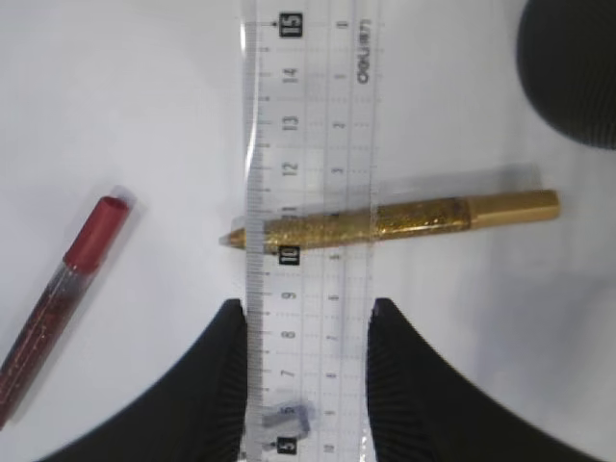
**Question:** ok so the spot at (139, 263) and the spot at (283, 397), which one is further away from the camera in this shot
**Answer:** The spot at (139, 263) lies farther out.

**Question:** Calculate the distance from the spot at (409, 108) to the spot at (139, 263). [centimeters]
**Answer:** They're about 13.1 centimeters apart.

**Question:** Looking at this photo, what's the depth of the spot at (409, 108), in centimeters?
**Answer:** 18.3 centimeters, roughly.

**Question:** Distance to the spot at (315, 84) exceeds distance to the spot at (457, 440) by how much, in centimeters?
**Answer:** Around 4.2 centimeters deeper.

**Question:** Estimate the camera's range to the spot at (19, 419). [centimeters]
**Answer:** It's about 22.9 centimeters away.

**Question:** Is the camera more than 40 centimeters away from the spot at (194, 296)? Answer yes or no.
**Answer:** No

